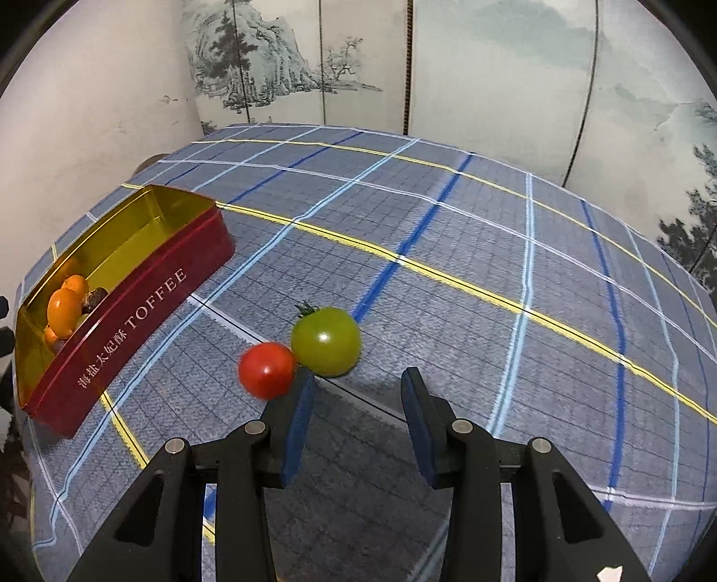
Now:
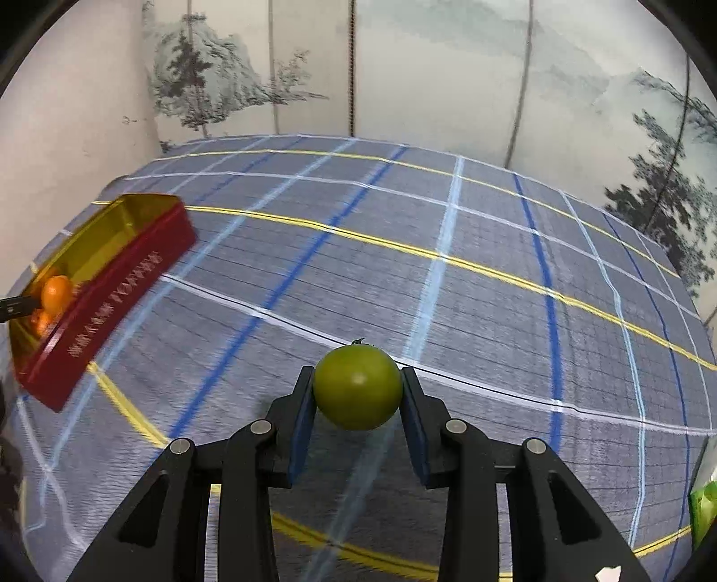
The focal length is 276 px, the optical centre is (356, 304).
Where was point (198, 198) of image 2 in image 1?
[238, 195]
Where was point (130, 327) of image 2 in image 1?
[149, 360]
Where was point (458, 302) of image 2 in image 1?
[540, 374]
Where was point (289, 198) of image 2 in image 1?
[346, 208]
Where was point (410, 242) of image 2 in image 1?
[490, 288]
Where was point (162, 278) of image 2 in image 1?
[191, 300]
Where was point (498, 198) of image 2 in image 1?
[572, 232]
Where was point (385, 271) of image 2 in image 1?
[465, 327]
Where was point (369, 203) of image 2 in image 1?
[440, 227]
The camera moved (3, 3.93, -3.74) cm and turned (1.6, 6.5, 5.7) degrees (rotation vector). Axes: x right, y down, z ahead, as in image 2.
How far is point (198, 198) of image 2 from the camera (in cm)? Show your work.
In image 1: (238, 195)
Lens distortion: too large to triangulate
Estimated depth ≈ 31.7 cm
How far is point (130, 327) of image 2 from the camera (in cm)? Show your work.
In image 1: (149, 360)
Lens distortion: too large to triangulate
Estimated depth ≈ 17.1 cm
